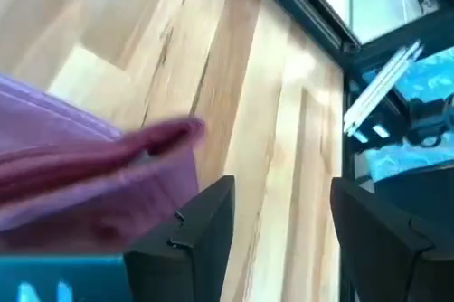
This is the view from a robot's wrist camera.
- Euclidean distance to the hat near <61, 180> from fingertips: 12.5 cm
